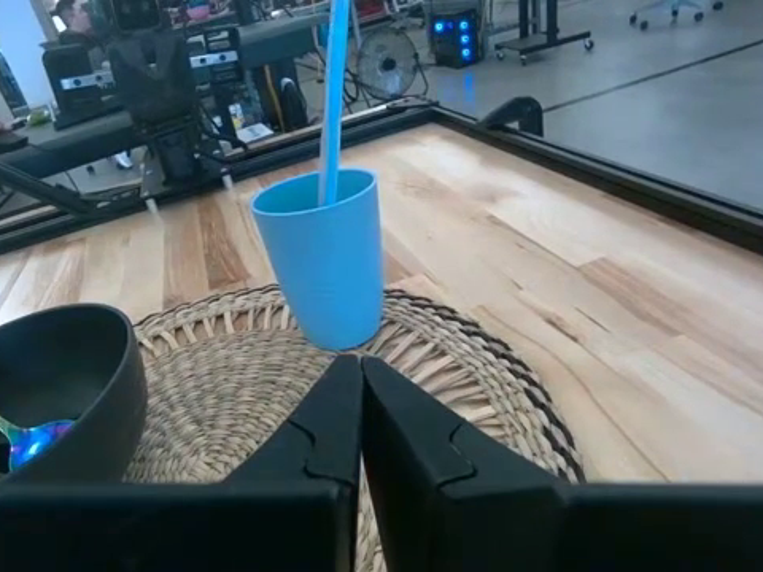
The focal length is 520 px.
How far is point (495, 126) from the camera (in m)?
0.628
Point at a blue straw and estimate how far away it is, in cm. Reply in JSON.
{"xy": [339, 77], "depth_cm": 21.6}
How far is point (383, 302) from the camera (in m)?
0.381
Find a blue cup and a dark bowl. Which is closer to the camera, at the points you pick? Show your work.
Blue cup: pixel (321, 239), depth ≈ 29.3 cm
Dark bowl: pixel (53, 367), depth ≈ 32.6 cm
Depths: 29.3 < 32.6
Closer: blue cup
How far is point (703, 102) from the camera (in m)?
2.824
